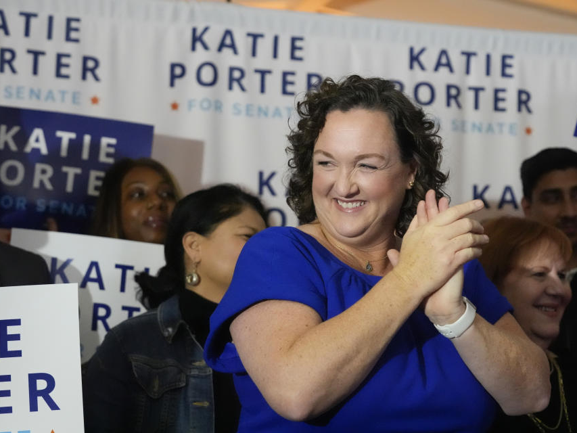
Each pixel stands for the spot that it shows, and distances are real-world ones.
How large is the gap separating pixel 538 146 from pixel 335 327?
9.01ft

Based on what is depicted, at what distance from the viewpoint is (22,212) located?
11.0 ft

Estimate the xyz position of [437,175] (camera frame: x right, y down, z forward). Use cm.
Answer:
(35, -10, 194)

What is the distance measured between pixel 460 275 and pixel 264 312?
376 mm

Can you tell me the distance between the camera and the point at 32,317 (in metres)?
1.97

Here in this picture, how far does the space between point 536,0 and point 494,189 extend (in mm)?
1411

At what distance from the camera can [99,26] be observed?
11.8ft

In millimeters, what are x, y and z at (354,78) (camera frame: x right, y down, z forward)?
(148, -307, 1854)

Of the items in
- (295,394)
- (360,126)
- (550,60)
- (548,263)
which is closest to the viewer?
(295,394)

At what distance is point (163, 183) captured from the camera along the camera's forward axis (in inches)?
140

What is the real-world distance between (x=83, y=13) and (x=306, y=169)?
203 centimetres

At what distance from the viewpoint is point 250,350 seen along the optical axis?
1.50 m

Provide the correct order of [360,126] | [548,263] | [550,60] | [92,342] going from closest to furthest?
[360,126] < [548,263] < [92,342] < [550,60]

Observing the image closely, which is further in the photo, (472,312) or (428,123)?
(428,123)

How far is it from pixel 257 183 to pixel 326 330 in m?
2.27

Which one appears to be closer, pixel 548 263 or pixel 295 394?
pixel 295 394

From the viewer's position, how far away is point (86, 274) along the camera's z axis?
327 centimetres

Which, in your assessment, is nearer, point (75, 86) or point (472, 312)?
point (472, 312)

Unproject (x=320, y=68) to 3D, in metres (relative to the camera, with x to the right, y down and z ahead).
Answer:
(0.14, -0.67, 3.76)

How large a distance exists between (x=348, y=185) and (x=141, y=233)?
193 cm

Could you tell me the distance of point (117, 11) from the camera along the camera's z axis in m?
3.60

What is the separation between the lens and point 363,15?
461 cm

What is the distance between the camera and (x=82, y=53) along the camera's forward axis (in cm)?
356
